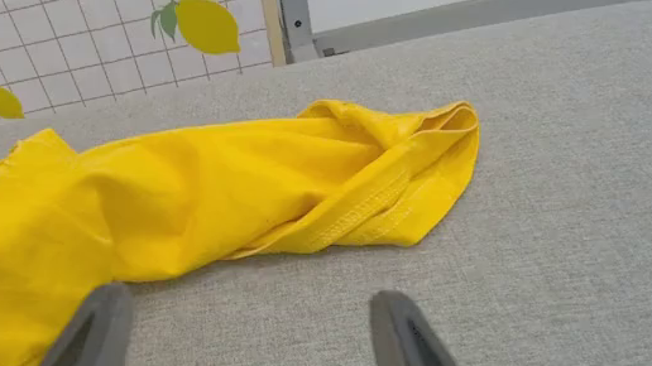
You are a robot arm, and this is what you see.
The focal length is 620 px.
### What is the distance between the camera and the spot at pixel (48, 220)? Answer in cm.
19.6 cm.

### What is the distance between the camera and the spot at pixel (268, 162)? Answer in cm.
25.9 cm.

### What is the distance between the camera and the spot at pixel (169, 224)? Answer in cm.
23.6 cm.

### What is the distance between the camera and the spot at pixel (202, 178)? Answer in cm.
24.2 cm.

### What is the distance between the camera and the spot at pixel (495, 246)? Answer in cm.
24.8 cm.

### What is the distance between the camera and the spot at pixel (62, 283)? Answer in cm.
20.0 cm.

